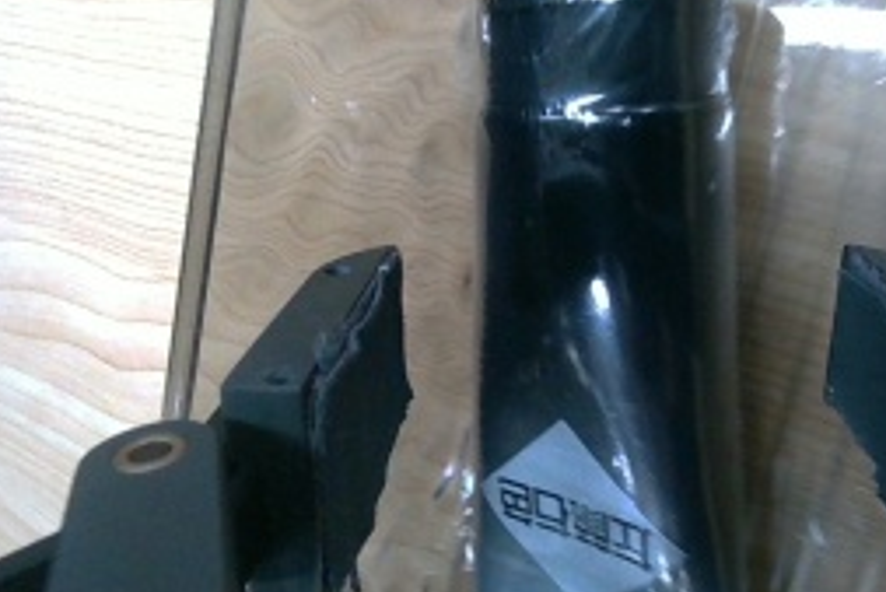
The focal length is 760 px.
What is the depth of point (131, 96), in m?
0.210
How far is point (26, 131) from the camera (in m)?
0.235
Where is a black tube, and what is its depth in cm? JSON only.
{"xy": [611, 509], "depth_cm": 11.8}
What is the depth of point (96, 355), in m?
0.226
